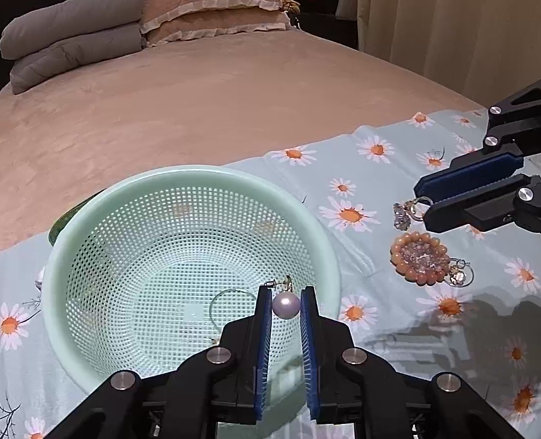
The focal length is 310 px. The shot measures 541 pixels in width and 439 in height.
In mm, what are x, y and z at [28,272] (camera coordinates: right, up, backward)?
(-278, -60, -271)

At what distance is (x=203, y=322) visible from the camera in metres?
0.246

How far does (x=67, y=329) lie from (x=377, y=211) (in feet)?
1.107

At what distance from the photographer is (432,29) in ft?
3.809

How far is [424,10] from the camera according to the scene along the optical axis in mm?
1143

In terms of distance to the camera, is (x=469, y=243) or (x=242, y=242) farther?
(x=469, y=243)

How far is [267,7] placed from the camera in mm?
1181

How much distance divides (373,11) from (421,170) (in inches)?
58.46

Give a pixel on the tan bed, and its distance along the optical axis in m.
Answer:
(184,113), 0.535 m

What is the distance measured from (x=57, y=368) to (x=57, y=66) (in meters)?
1.213

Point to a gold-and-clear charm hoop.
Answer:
(459, 274)

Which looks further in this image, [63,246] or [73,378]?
[63,246]

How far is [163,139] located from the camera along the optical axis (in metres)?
0.464

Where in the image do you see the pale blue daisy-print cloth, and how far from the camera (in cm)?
(385,154), 44.4 cm

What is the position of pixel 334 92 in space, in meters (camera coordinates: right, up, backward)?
(0.140, 0.281, -0.637)

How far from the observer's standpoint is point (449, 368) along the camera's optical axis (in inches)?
8.26

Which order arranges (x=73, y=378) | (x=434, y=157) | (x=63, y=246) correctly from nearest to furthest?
1. (x=73, y=378)
2. (x=63, y=246)
3. (x=434, y=157)

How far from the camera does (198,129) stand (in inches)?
19.20

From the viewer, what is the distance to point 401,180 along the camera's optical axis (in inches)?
15.91

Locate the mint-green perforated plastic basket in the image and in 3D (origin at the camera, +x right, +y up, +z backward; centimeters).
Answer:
(93, 254), at (-14.7, -2.9, -22.7)

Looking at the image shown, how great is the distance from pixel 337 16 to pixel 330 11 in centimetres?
13.7

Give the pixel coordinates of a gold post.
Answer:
(289, 282)
